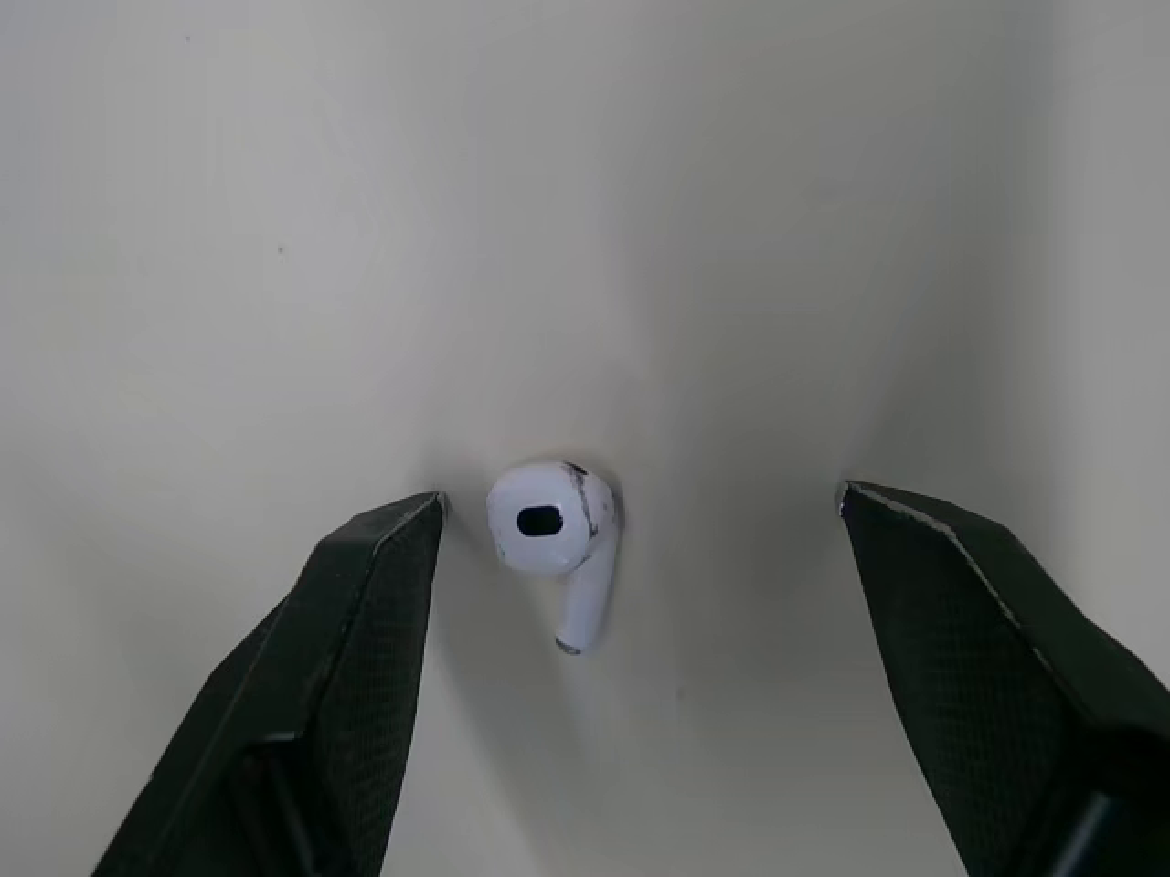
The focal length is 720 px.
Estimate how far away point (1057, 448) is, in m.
0.100
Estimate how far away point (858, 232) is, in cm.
9.1
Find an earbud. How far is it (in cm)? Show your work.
Position in the image: (554, 525)
Edges: (501, 558), (615, 558)
Size in the image = 615 - 501 = 114 px
Actual size ~ 1.7 cm
Distance = focal length * actual size / size in the image = 720 * 1.7 / 114 = 10.7 cm
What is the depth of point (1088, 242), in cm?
9.0
